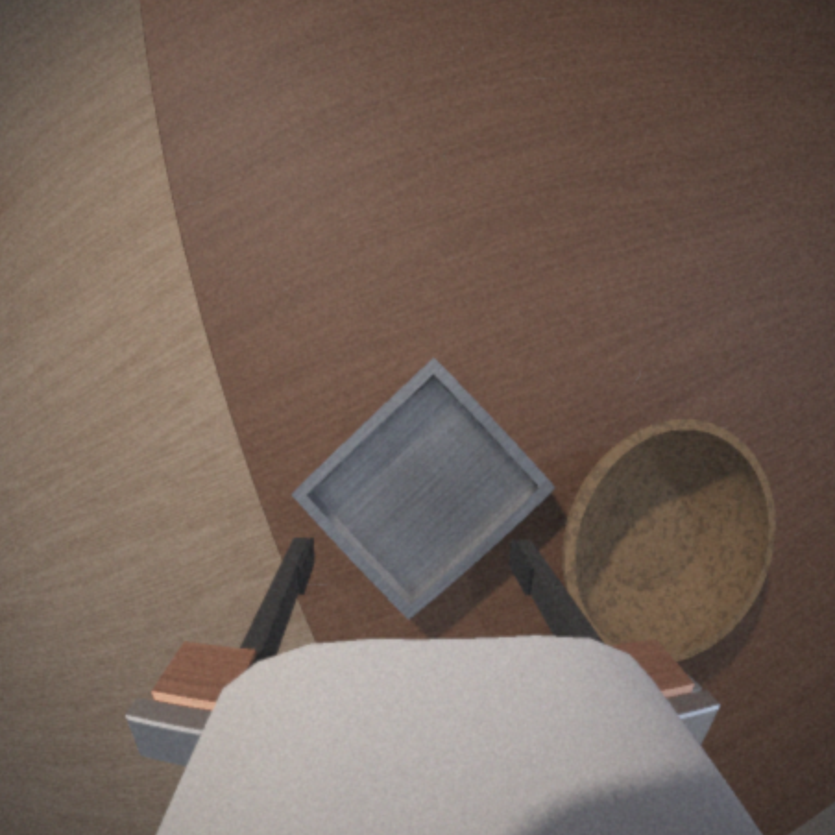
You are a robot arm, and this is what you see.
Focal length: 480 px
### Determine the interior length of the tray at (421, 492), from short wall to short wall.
Roughly 8 cm.

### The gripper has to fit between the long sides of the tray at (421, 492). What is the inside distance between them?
Roughly 7 cm.

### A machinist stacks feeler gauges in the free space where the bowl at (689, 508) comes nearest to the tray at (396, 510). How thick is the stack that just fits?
Roughly 1 cm.

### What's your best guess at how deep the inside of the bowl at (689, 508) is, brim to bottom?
Roughly 3 cm.

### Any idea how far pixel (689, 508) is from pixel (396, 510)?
Roughly 15 cm.

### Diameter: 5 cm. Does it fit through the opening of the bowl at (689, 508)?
Yes.

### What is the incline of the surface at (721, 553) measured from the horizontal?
Roughly 43°.

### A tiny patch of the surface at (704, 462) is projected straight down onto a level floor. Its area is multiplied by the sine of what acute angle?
Roughly 42°.

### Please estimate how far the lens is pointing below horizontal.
Roughly 86°.

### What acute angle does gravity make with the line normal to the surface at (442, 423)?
Roughly 0°.

